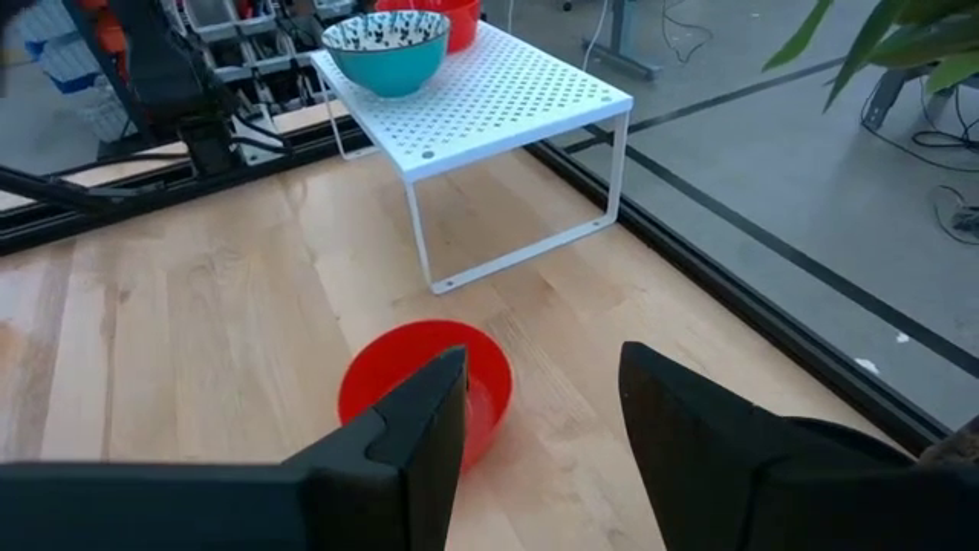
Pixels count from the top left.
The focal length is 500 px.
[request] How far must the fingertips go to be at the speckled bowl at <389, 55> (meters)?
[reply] That's about 0.388 m.
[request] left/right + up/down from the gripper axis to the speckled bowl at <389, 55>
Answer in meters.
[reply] Move 0.099 m left and 0.086 m up.
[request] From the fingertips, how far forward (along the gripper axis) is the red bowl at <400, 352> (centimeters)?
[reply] 24.2 cm along the approach axis.
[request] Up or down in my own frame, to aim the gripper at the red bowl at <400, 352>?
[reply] Move the gripper down.
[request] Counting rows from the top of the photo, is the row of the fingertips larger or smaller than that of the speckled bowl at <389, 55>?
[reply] The row number is larger for the fingertips.
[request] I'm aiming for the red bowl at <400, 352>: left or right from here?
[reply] I'd say left.
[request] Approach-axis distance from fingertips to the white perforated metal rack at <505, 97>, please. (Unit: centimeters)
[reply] 39.0 cm along the approach axis.
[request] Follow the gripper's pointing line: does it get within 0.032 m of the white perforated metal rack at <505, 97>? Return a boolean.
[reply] false
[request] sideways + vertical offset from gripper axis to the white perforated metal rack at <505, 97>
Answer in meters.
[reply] It's 0.001 m right and 0.052 m up.
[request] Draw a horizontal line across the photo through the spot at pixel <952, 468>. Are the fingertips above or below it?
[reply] The fingertips appear above the spot at pixel <952, 468> in the photo.
